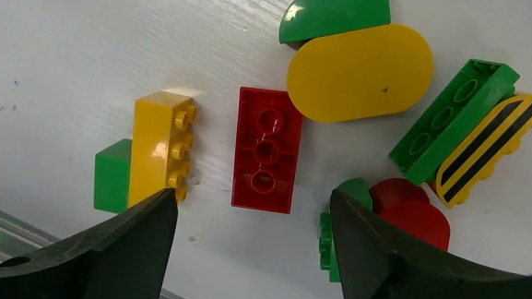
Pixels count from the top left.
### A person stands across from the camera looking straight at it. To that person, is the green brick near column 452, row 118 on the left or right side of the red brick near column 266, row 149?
left

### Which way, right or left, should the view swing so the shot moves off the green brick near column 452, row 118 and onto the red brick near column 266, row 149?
left

